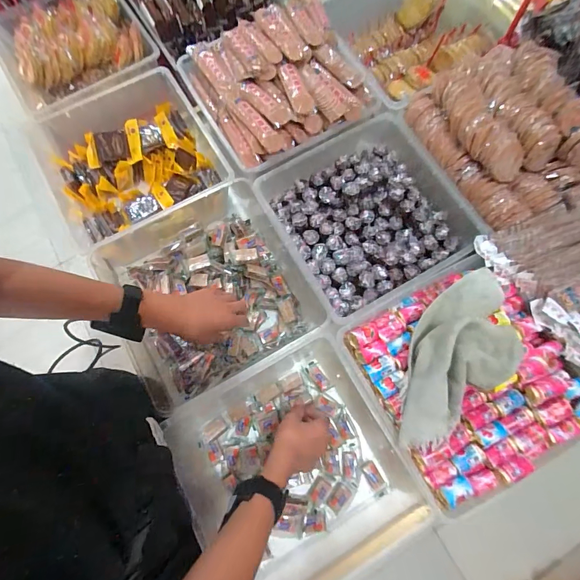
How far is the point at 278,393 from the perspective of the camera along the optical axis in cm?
60.5

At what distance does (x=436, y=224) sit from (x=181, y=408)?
1.674ft

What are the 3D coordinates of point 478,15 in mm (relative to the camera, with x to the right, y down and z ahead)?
(374, -543, 693)

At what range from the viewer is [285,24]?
64.3 cm

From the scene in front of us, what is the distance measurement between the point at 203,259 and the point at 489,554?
1.239m

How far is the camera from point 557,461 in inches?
44.96

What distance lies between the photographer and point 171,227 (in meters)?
0.635

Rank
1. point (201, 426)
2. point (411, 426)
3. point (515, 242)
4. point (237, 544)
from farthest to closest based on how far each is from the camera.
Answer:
point (201, 426) → point (515, 242) → point (411, 426) → point (237, 544)

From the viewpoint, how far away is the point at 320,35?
2.146 feet

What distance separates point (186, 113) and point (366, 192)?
42.9 cm

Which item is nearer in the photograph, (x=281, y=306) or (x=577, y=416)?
(x=577, y=416)

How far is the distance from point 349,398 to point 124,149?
641mm

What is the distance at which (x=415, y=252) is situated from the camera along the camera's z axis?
59.3cm

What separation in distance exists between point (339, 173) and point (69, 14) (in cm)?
68.4

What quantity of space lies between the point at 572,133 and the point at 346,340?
1.474 ft

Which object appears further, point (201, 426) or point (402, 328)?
point (201, 426)

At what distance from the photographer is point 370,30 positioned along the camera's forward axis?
74.2cm

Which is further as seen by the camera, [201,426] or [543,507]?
[543,507]

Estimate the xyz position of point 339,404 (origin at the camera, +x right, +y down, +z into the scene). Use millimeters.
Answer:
(85, 198, 605)

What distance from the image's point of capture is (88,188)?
684 mm

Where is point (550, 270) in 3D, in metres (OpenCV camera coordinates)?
(0.370, -0.027, 0.497)

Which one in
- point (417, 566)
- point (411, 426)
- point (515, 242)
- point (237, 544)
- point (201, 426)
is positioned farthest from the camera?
point (417, 566)

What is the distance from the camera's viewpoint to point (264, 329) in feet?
2.140
